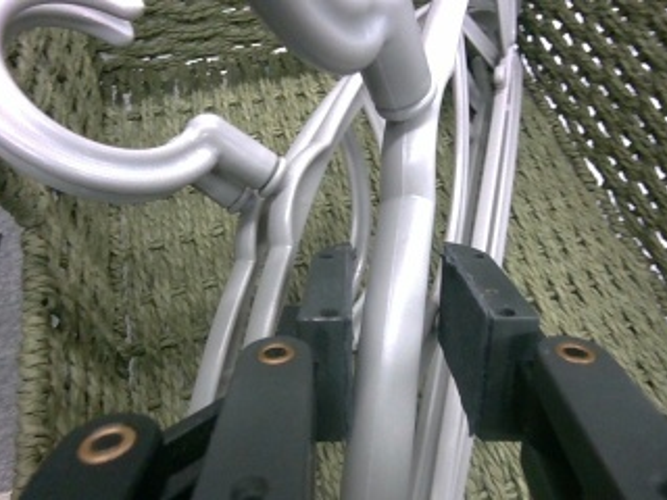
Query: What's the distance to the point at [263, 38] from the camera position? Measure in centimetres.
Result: ~25.0 cm
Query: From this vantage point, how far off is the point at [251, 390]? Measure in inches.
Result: ~2.5 in
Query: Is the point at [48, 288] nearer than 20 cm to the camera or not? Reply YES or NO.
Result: YES
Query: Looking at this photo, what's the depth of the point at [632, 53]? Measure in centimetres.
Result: ~20.2 cm
